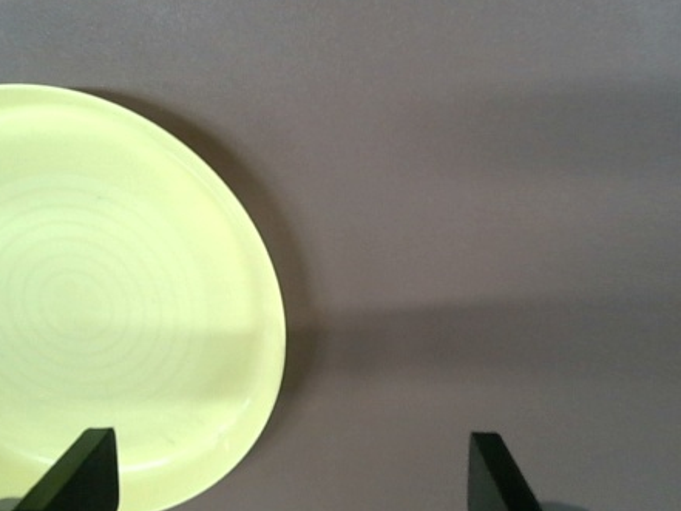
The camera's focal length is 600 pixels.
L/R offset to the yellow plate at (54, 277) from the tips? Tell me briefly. From here, 0.105 metres to the left.
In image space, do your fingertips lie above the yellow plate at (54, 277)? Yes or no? No.
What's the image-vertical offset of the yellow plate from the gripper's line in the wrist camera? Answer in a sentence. I'd say 0.031 metres up.
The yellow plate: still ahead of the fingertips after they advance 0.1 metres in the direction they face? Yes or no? No
